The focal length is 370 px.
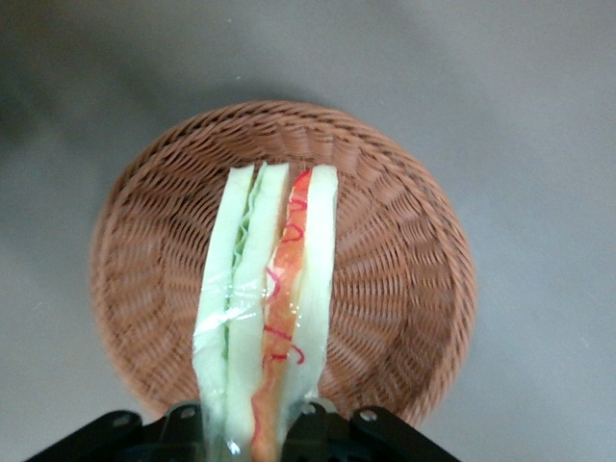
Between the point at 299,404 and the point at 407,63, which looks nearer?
the point at 299,404

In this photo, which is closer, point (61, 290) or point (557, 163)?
point (557, 163)

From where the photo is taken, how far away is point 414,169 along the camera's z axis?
24.8 centimetres

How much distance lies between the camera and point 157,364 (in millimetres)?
325

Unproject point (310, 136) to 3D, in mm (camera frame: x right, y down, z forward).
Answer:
(0, -69, 260)

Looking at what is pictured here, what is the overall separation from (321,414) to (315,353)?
0.059ft

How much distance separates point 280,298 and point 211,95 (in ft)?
0.79

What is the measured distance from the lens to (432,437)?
1.163 feet

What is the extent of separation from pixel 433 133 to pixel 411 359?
0.18m

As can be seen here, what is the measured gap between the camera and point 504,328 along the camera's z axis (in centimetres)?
32.5

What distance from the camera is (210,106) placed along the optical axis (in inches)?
12.00

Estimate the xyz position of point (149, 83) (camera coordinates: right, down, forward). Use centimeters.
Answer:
(-13.2, -12.5, 30.5)

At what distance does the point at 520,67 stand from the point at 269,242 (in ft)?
0.87

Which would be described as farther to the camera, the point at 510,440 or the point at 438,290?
the point at 510,440

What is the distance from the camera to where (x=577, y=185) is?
29.5cm

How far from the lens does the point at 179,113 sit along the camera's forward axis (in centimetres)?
30.8

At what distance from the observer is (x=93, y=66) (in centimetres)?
30.6

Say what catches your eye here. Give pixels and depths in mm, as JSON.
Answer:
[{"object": "basket", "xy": [404, 279], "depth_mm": 311}, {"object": "wrapped sandwich", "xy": [269, 308], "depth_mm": 116}]
